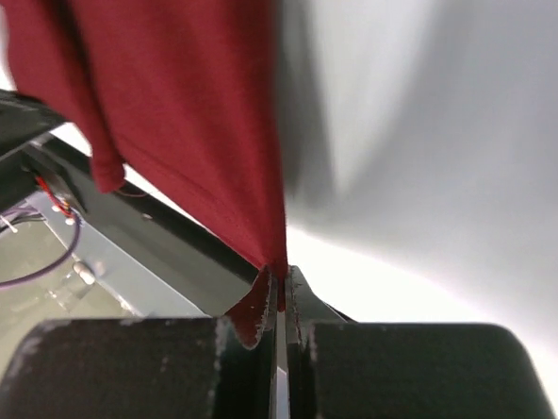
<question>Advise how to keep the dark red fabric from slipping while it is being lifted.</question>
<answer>Grip firmly and lift slowly</answer>
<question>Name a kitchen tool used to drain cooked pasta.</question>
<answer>A colander</answer>
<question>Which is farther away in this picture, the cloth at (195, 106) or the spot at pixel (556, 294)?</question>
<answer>the cloth at (195, 106)</answer>
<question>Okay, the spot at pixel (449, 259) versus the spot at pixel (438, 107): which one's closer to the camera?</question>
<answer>the spot at pixel (438, 107)</answer>
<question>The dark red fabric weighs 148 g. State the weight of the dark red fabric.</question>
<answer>The dark red fabric weighs 148 g.</answer>
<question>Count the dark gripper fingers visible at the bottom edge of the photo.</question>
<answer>There are two dark gripper fingers.</answer>
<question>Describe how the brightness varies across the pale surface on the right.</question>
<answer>It is mostly soft grey shading, with a very bright, washed-out patch near the gripper.</answer>
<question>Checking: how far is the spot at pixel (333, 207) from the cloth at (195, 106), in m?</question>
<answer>approximately 0.062 meters</answer>
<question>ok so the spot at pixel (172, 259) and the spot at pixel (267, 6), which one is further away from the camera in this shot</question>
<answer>the spot at pixel (172, 259)</answer>
